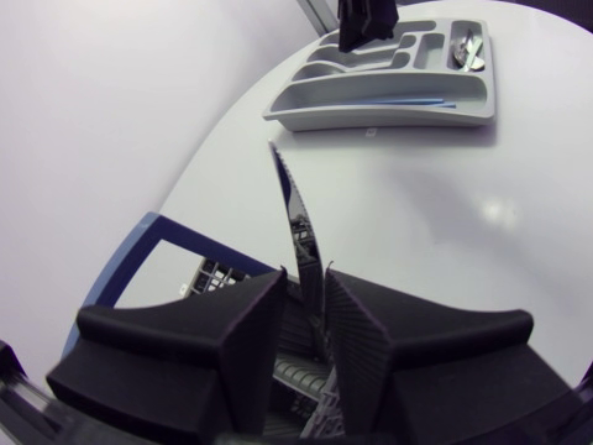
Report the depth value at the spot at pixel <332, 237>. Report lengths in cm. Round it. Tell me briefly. Estimated at 32 cm.
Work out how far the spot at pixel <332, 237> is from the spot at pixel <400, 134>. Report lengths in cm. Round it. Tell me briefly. 17 cm or so.
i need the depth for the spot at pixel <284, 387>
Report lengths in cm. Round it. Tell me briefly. About 22 cm from the camera.
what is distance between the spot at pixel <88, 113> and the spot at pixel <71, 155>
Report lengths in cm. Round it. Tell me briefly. About 10 cm.
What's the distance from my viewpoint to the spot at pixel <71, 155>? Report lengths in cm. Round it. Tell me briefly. Approximately 46 cm.
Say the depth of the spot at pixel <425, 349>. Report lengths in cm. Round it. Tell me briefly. About 4 cm from the camera.
